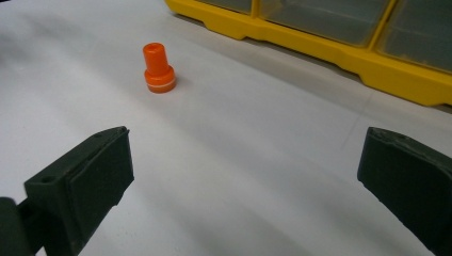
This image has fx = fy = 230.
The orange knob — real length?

Judging from the image, the orange knob is about 4.1 centimeters long.

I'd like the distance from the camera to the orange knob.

In this image, the depth of the orange knob is roughly 19.4 centimeters.

